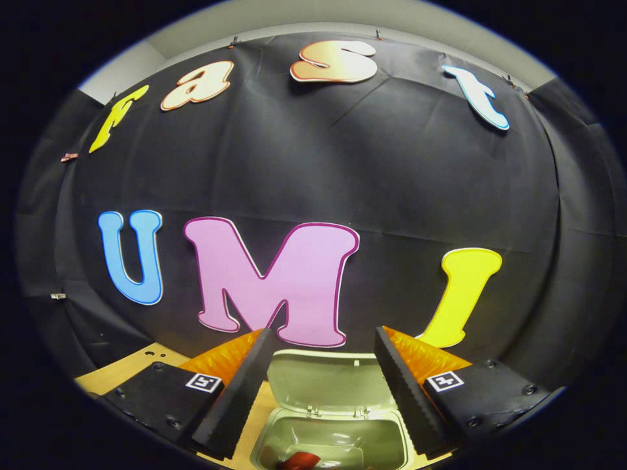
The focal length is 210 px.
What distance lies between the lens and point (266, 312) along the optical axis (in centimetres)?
39.1

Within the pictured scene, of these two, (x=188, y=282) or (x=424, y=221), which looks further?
(x=188, y=282)

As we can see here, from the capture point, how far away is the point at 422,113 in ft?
1.012

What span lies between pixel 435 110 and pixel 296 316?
56.1cm

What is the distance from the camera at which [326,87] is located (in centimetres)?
32.6

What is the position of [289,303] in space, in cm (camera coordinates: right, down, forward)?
(-4.6, 14.7, 38.0)

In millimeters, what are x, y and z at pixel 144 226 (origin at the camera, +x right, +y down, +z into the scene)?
(-413, -28, 385)

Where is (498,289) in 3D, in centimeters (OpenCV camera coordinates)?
(42.0, 13.6, 32.2)

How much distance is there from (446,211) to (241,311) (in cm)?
46.0

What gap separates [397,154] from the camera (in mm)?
324

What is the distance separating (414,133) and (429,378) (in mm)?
409

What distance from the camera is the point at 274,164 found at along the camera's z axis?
1.146ft

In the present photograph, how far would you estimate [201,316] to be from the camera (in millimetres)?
422

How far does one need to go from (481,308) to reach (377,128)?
490 mm

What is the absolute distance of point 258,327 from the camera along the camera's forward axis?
403mm

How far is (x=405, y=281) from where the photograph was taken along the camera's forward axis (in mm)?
348

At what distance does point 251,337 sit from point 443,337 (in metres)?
0.459

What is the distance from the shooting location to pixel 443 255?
0.330m

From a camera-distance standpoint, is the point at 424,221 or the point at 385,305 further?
the point at 385,305

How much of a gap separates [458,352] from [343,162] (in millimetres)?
600

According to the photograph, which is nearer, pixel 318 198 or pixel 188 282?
pixel 318 198
